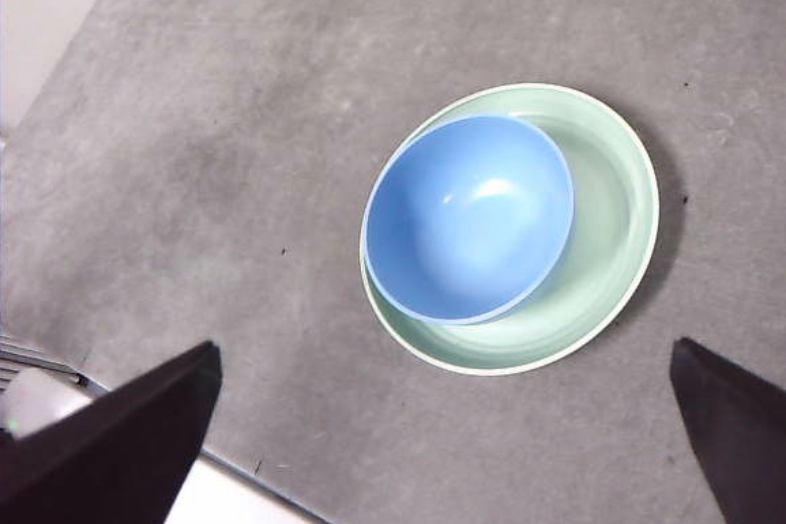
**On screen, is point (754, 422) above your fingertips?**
no

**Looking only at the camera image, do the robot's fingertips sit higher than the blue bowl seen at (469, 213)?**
no

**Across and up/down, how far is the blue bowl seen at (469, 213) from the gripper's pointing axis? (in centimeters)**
right: 1.6, then down: 8.1

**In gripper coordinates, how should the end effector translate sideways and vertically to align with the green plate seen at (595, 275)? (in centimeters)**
right: 9.0, then down: 9.8

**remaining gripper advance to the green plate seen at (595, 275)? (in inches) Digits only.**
8.9

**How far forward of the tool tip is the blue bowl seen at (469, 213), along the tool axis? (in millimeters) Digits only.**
289

